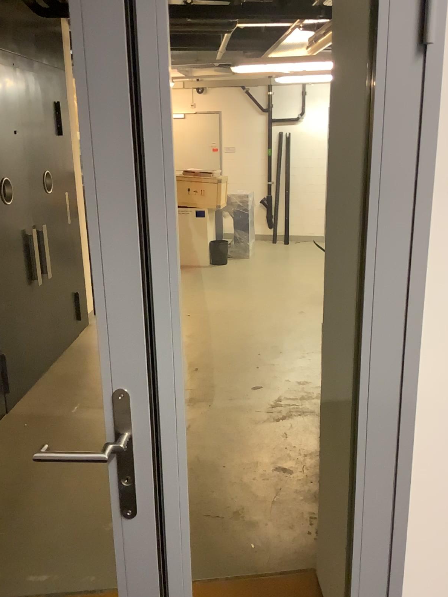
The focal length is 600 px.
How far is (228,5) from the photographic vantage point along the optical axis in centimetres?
308

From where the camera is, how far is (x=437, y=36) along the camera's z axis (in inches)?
45.2

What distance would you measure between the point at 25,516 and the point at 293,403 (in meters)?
1.90

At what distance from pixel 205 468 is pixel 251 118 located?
2.05 meters

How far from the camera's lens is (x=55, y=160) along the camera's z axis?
3.25 meters

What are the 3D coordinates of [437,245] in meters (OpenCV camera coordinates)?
(0.46, -0.11, 1.27)

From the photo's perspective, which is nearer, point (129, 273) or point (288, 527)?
point (129, 273)

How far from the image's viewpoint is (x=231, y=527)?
9.80 ft

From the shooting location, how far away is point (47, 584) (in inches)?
103

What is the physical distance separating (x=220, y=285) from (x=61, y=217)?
96cm

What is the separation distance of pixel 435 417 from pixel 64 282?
2590 mm

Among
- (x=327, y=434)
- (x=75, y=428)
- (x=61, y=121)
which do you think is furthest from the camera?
(x=75, y=428)

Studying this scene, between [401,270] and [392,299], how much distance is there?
6 centimetres

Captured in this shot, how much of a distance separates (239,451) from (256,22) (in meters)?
2.48

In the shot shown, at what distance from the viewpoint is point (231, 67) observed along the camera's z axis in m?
3.21

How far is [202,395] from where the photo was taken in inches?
179

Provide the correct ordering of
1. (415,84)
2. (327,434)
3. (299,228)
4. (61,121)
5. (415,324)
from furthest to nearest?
1. (299,228)
2. (61,121)
3. (327,434)
4. (415,324)
5. (415,84)

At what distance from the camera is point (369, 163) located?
1.19 m

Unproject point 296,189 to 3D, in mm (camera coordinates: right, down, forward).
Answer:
(410, -619, 3403)

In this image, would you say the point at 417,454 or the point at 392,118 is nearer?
the point at 392,118

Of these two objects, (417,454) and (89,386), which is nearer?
(417,454)

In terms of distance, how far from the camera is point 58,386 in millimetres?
3650

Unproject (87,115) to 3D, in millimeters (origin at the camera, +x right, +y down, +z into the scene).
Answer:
(-231, -309, 1030)
